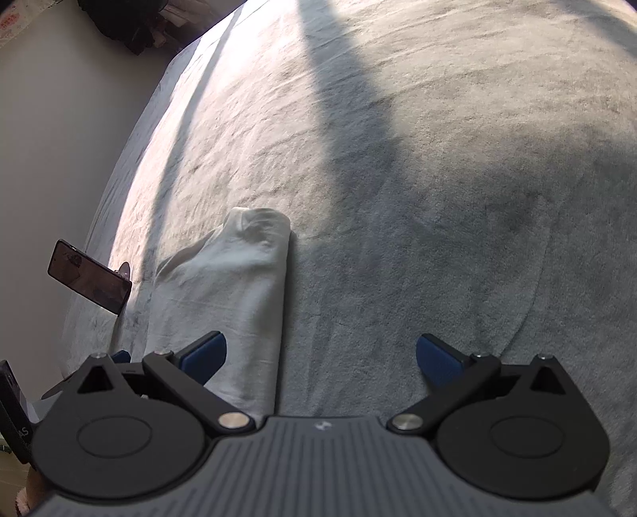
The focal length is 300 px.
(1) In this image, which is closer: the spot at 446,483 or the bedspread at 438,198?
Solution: spot at 446,483
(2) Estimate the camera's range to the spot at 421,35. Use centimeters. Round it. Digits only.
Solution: 22
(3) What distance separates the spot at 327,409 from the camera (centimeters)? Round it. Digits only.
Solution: 16
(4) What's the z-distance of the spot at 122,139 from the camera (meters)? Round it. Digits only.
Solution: 1.57
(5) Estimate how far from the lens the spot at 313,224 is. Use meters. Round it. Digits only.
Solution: 0.22
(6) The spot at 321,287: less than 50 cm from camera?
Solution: Yes
